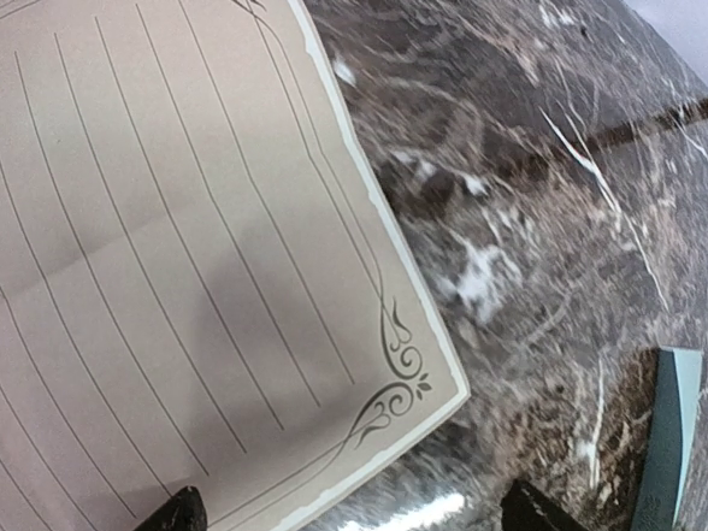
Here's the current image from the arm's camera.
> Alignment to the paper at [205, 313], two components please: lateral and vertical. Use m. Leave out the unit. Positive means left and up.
[+0.038, +0.041]
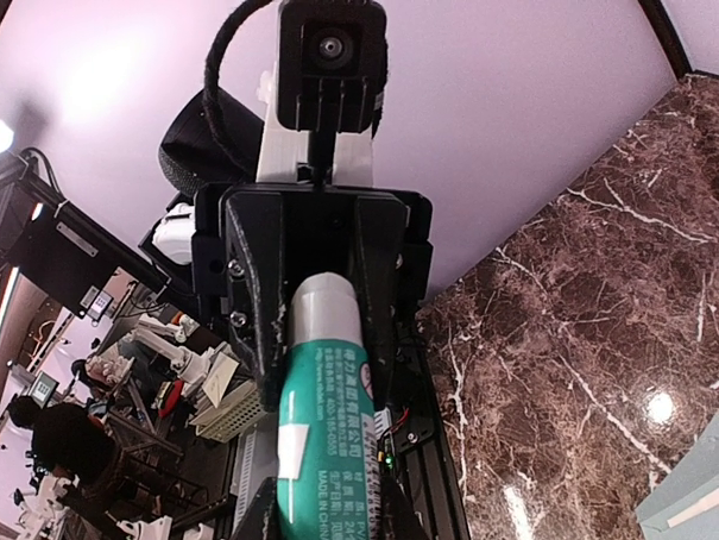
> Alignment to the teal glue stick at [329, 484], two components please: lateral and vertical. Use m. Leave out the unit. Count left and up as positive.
[+0.000, +0.019]
